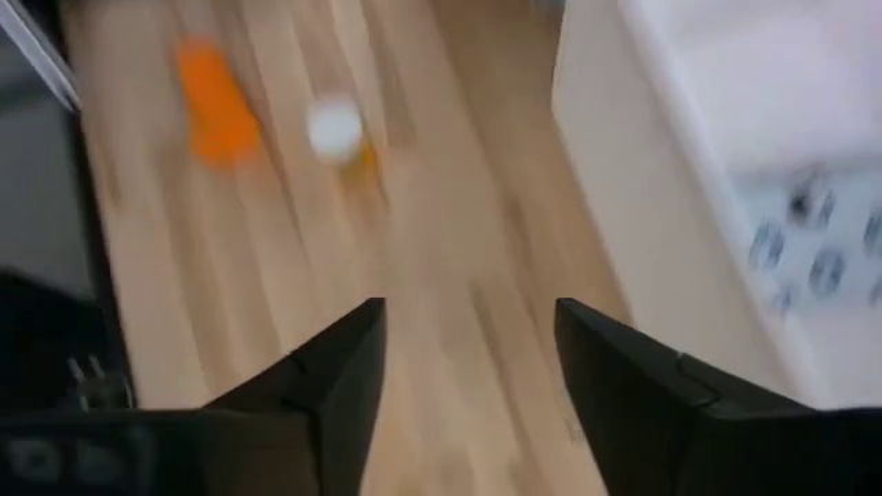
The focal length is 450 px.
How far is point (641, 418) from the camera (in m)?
0.072
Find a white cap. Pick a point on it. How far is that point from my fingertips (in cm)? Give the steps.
Where the fingertips would meet: at (481, 325), depth ≈ 10.9 cm
White cap: at (335, 117), depth ≈ 36.1 cm
Forward = object depth − fingertip depth = 36.1 − 10.9 = 25.2 cm
Right of the fingertips ≈ -9.3 cm
Down from the fingertips ≈ -12.4 cm
Total distance = √(forward² + right² + down²) = √(25.2² + (-9.3)² + (-12.4)²) = 29.6 cm
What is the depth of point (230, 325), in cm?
41.0
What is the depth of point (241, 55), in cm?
44.5
